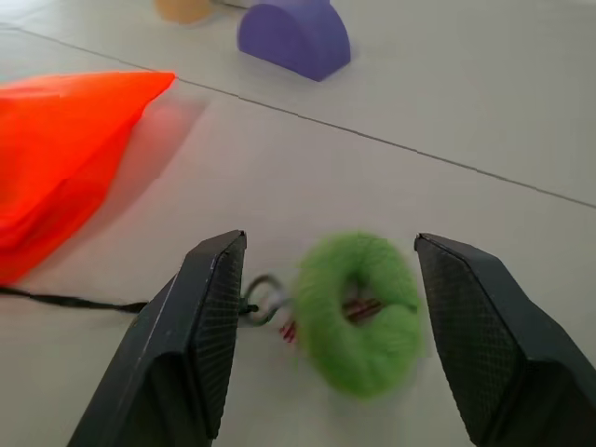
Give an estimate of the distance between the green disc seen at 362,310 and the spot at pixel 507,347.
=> 9.0 cm
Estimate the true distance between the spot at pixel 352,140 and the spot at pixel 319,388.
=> 17.3 cm
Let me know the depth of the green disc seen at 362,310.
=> 14.9 cm
